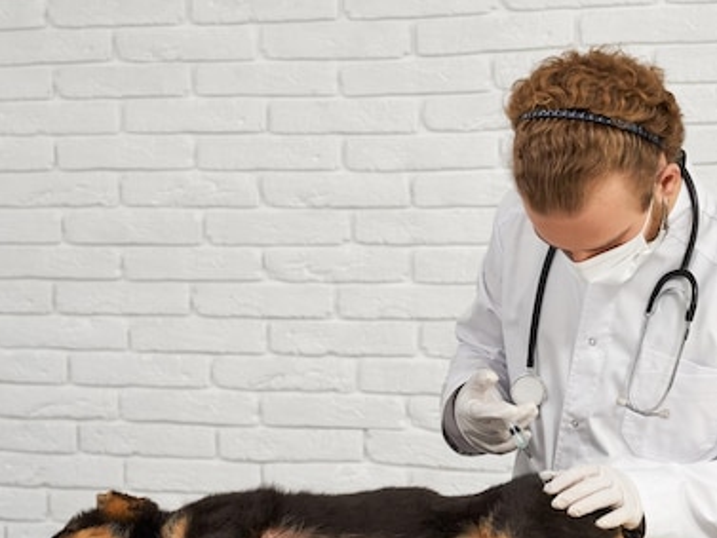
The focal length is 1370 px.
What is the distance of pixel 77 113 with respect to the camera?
3.76 m

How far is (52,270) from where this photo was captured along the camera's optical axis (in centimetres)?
378

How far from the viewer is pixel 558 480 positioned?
189cm

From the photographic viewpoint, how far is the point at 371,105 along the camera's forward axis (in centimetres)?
354

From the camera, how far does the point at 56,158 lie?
3.78 meters

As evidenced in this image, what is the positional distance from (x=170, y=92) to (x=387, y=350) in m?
0.91

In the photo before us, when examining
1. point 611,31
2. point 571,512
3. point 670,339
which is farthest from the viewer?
point 611,31

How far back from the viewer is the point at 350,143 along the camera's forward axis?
356cm

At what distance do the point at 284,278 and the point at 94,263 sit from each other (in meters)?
0.54

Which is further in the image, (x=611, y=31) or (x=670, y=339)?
(x=611, y=31)

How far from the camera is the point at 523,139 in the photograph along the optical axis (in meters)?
1.95

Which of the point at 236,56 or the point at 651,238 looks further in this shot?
the point at 236,56

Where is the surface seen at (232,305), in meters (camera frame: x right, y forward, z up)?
(-0.34, 3.65, -0.10)

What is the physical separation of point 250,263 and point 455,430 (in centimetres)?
133

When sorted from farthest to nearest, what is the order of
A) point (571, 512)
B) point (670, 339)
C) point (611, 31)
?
point (611, 31), point (670, 339), point (571, 512)

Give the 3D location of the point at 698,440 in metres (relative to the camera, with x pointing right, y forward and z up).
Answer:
(0.56, 2.24, -0.28)

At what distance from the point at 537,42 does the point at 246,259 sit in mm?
944

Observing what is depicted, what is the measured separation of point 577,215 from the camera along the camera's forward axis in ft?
6.49

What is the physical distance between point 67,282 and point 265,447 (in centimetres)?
72

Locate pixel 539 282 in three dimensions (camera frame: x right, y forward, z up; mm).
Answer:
(316, 2384, -23)

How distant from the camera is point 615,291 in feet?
7.45

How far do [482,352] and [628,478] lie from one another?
2.21 ft

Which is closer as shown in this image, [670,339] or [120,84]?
[670,339]
